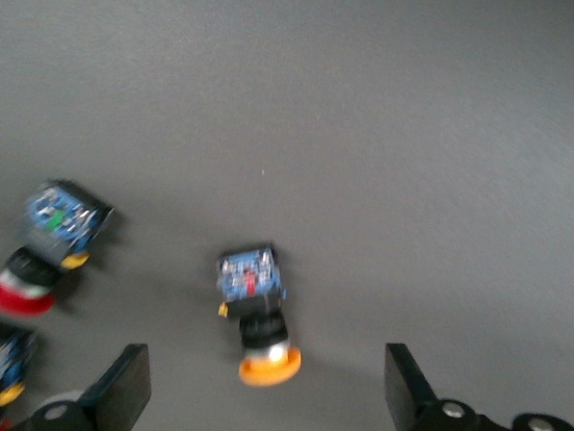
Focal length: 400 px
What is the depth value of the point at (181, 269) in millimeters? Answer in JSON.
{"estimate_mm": 262}
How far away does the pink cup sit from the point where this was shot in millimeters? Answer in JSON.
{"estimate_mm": null}
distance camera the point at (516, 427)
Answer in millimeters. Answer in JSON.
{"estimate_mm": 98}
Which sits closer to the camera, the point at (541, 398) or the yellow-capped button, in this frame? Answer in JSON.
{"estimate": "yellow-capped button"}
